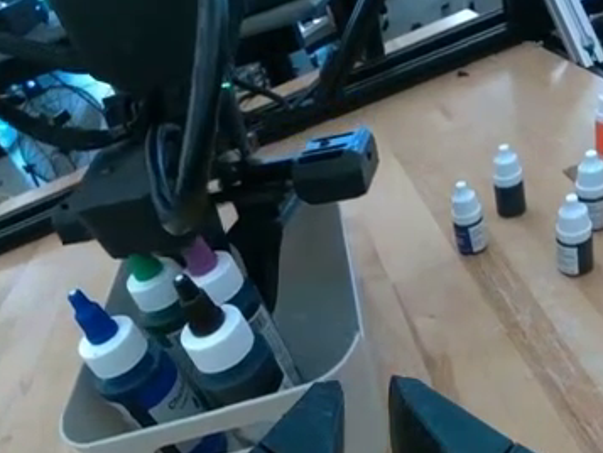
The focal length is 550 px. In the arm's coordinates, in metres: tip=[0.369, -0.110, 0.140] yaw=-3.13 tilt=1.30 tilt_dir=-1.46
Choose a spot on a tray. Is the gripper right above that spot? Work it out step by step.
Tray: pixel (323, 352)
Spot straight below the gripper: below the image
Offset right in the image ≈ -0.050 m
Offset up in the image ≈ 0.176 m
Image right, in the arm's axes = (cos(yaw), sin(yaw)) = (cos(-3.13), sin(-3.13)) = (-1.000, -0.012)
Image up, in the arm's axes = (-sin(yaw), cos(yaw)) = (0.012, -1.000)
Move = offset right * image right + offset up * image up = -0.050 * (-1.000, -0.012) + 0.176 * (0.012, -1.000) = (0.052, -0.175) m
Target = tip + move = (0.369, -0.110) + (0.052, -0.175) = (0.421, -0.285) m
Distance to move = sqrt(0.052^2 + (-0.175)^2) = 0.183 m
Lined up (within 0.02 m)? 0.183 >= 0.02, so no
